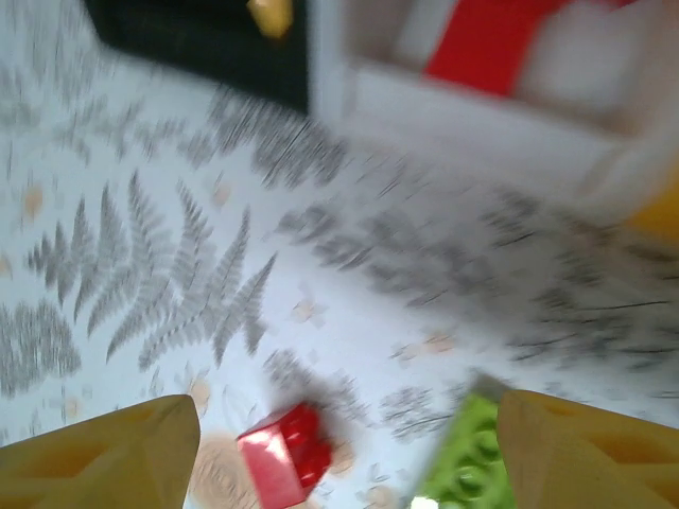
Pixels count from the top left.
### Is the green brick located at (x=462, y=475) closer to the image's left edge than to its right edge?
No

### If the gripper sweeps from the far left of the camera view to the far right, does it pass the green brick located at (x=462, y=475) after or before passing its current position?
After

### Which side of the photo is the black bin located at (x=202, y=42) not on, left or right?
Right

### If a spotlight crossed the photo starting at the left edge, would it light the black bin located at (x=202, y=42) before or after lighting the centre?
Before

